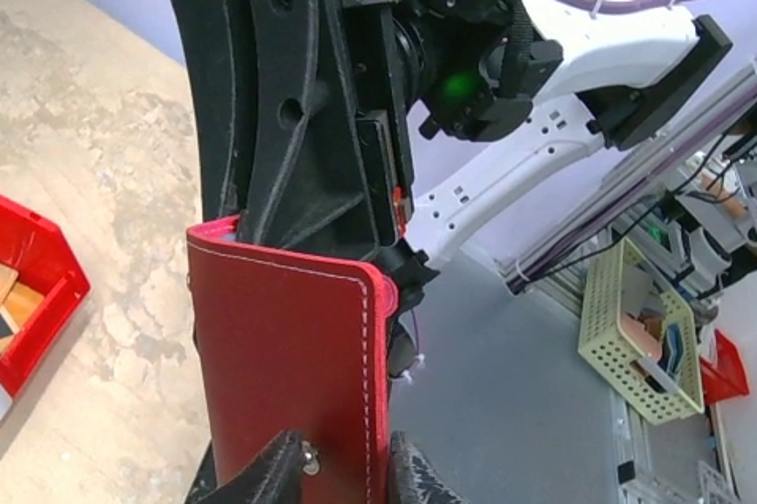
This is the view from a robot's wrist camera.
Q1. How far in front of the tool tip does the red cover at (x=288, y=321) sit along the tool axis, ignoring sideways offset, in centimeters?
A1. Roughly 2.2cm.

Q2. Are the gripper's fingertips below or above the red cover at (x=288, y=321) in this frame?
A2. In the frame, the gripper's fingertips are below the red cover at (x=288, y=321).

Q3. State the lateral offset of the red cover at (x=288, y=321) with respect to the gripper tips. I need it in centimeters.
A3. My estimate is 1.4cm to the left.

